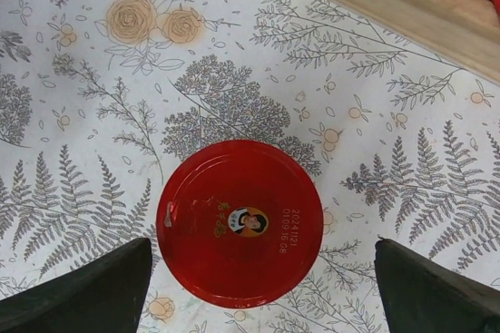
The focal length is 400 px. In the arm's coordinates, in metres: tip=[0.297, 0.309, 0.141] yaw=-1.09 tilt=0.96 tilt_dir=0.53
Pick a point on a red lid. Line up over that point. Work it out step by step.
Red lid: at (240, 226)
Spot straight below the gripper: (261, 245)
Gap right in the picture ≈ -0.008 m
Gap up in the picture ≈ 0.008 m
Picture right, in the arm's axes = (cos(yaw), sin(yaw)) = (cos(-1.09), sin(-1.09)) = (0.462, -0.887)
Picture up, in the arm's axes = (-sin(yaw), cos(yaw)) = (0.887, 0.462)
Move = gap right * picture right + gap up * picture up = -0.008 * (0.462, -0.887) + 0.008 * (0.887, 0.462) = (0.003, 0.011) m
Target = tip + move = (0.297, 0.309) + (0.003, 0.011) = (0.300, 0.320) m
Distance to move = sqrt(0.003^2 + 0.011^2) = 0.011 m
Lined up before the move (within 0.02 m)? 0.011 < 0.02, so yes
